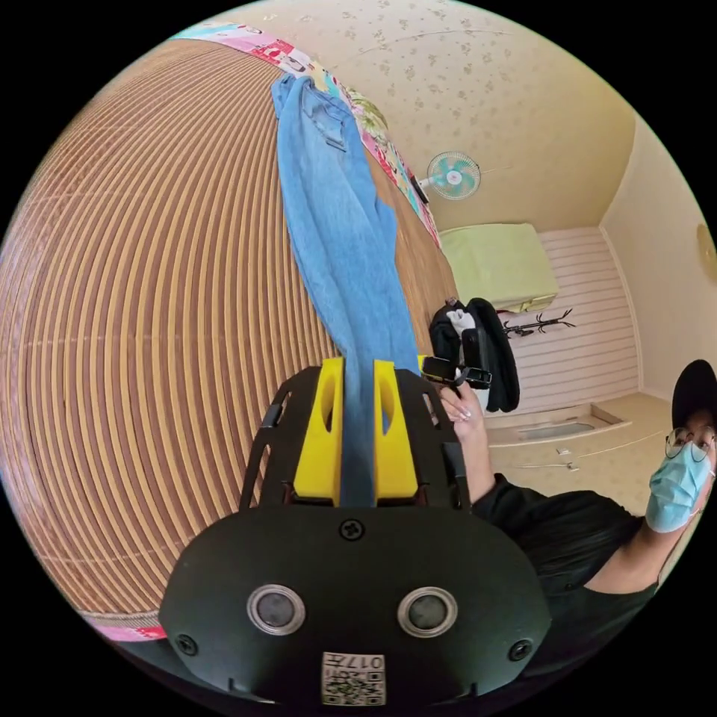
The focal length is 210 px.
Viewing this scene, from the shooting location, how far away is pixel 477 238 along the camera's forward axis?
1744 millimetres

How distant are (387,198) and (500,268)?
6.221ft

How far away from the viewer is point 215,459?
0.287ft

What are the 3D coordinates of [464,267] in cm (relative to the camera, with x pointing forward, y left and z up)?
(183.2, -100.9, 98.5)

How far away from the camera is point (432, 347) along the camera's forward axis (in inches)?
18.52

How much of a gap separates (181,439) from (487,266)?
2367mm

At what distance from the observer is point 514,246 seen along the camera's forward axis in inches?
63.51

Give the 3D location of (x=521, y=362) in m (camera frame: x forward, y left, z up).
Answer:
(1.979, -1.784, 0.043)

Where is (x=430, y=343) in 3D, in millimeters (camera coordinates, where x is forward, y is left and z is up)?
(464, -154, 51)

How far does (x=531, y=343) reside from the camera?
6.251 feet

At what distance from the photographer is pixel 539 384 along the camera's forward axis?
1896mm

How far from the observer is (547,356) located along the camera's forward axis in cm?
182.1

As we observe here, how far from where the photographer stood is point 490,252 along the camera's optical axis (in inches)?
67.65

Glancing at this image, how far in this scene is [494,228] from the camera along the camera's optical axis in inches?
65.32

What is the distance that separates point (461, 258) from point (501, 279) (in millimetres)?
453
